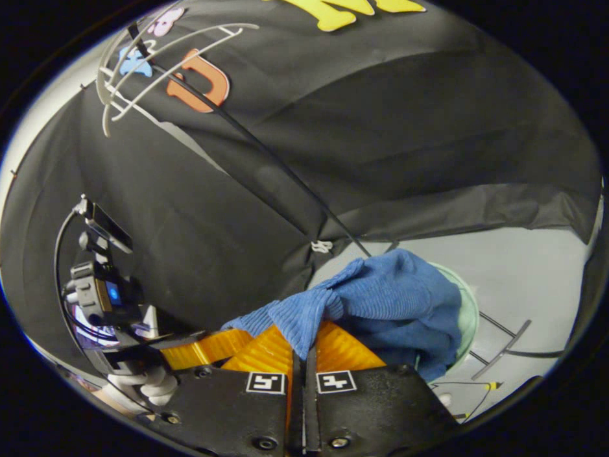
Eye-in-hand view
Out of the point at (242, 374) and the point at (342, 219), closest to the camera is the point at (242, 374).
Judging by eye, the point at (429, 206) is 712 millimeters from the camera.
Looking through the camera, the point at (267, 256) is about 1175 millimeters away.
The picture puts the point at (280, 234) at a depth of 1015 millimeters.
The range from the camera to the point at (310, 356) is 88 millimeters.
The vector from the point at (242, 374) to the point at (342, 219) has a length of 820 millimeters.
